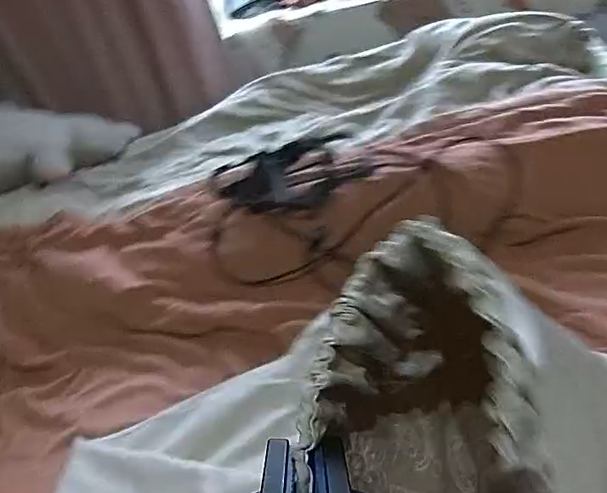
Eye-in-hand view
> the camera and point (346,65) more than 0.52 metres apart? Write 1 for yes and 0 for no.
1
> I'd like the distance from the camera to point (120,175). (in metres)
Maybe 1.085 metres.
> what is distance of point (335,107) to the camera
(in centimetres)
I'd say 101.7 centimetres.
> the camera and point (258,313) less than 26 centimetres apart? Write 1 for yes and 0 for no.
0
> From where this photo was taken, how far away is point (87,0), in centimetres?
About 129.6 centimetres.
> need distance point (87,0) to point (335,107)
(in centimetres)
approx 85.2 centimetres
